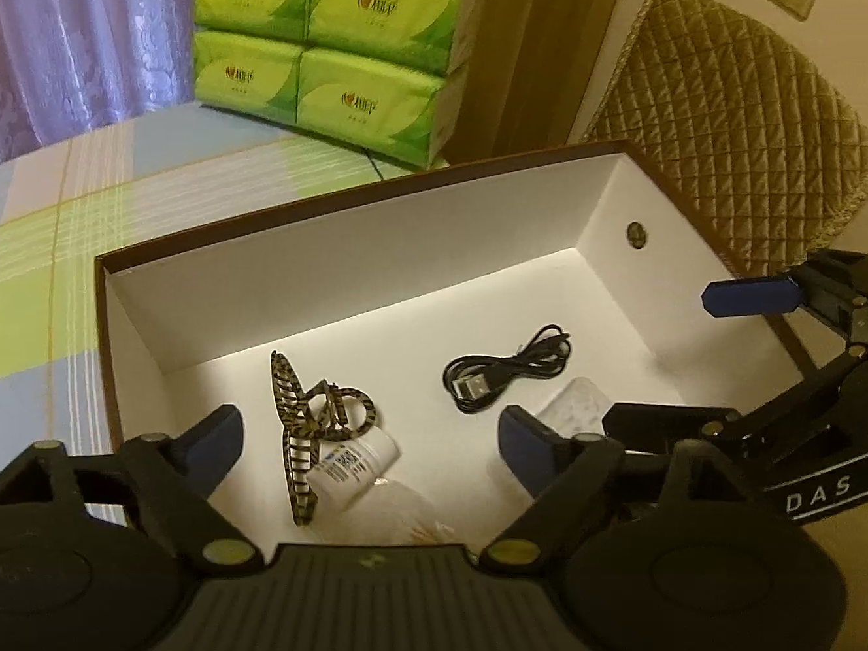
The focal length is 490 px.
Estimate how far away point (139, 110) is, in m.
1.220
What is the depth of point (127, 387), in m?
0.193
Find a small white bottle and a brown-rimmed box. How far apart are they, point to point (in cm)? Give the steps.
Small white bottle: pixel (357, 463), depth ≈ 24.8 cm
Brown-rimmed box: pixel (381, 251), depth ≈ 28.6 cm
Offset across the image ≈ 11.6 cm
Depth offset = 28.6 - 24.8 = 3.8 cm
Total distance = √(offset across the image² + depth offset²) = √(11.6² + 3.8²) = 12.2 cm
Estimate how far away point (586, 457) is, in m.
0.088
